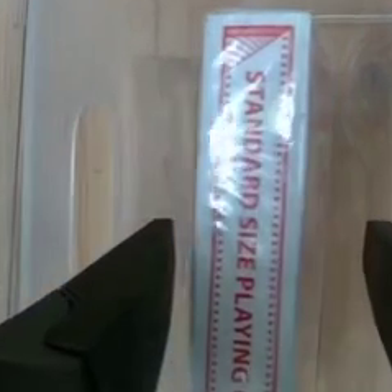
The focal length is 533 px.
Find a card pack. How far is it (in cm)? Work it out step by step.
Location: (253, 182)
Edges: (196, 225), (301, 229)
Apparent size = sqrt((301 - 196)^2 + (229 - 225)^2) = 105 px
Actual size ≈ 1.8 cm
Distance = focal length * actual size / apparent size = 533 * 1.8 / 105 = 9.1 cm
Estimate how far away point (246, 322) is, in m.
0.091
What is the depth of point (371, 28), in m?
0.157
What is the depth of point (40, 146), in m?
0.179
